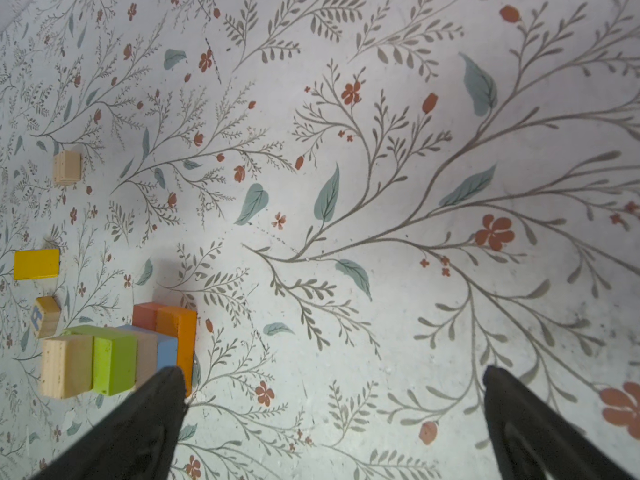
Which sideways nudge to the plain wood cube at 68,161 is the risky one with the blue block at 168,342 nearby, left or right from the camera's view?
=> right
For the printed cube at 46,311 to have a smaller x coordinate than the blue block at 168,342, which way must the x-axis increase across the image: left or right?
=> right
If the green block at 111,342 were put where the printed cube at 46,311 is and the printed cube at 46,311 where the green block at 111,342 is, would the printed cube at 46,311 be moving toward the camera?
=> yes
